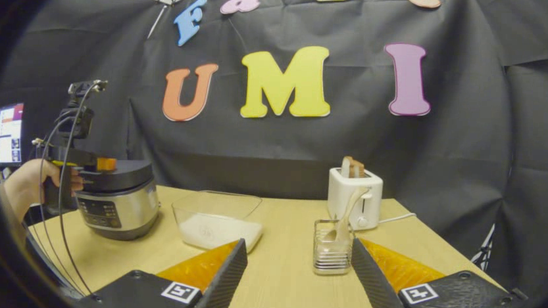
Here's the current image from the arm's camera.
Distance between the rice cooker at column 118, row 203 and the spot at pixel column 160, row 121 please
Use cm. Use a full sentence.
The distance separating the rice cooker at column 118, row 203 and the spot at pixel column 160, row 121 is roughly 70.8 centimetres.
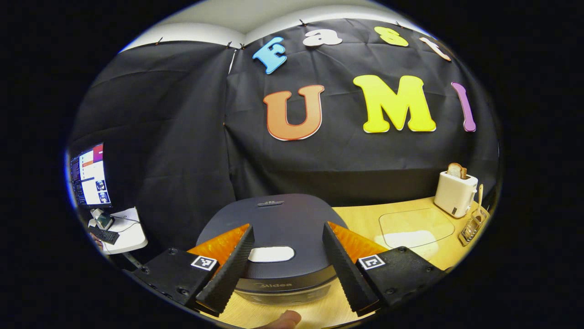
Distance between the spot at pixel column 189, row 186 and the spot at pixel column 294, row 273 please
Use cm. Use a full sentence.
The distance separating the spot at pixel column 189, row 186 and the spot at pixel column 294, row 273 is roughly 75.0 centimetres.
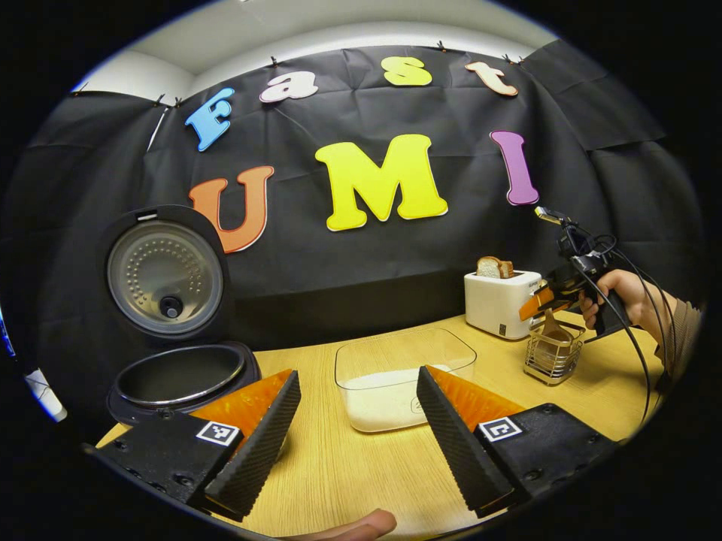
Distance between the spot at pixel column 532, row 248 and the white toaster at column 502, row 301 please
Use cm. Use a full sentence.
The distance separating the spot at pixel column 532, row 248 and the white toaster at column 502, row 301 is roughly 30.8 centimetres.
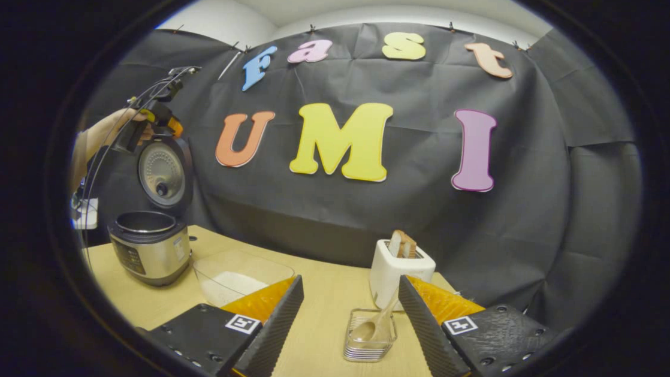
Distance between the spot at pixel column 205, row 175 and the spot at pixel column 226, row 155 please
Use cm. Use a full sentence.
The distance separating the spot at pixel column 205, row 175 and the spot at pixel column 226, row 155 is roughly 18.3 centimetres.
